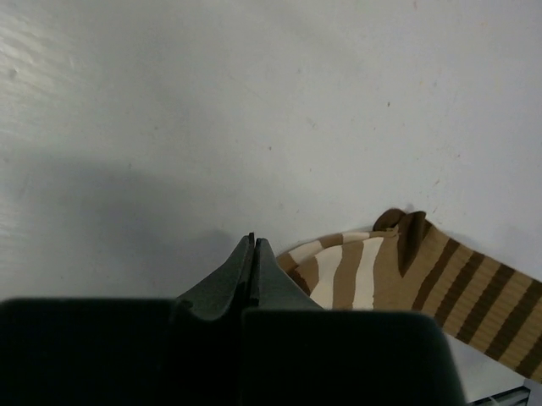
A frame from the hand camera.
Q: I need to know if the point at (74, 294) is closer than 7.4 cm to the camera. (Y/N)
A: N.
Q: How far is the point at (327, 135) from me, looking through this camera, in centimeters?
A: The point at (327, 135) sits about 21.9 cm away.
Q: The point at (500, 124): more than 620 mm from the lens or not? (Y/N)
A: N.
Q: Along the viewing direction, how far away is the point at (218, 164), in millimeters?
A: Its depth is about 176 mm.
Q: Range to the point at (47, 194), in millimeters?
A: Looks like 134 mm.
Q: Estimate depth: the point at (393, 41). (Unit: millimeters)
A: The camera is 242 mm from the point at (393, 41).
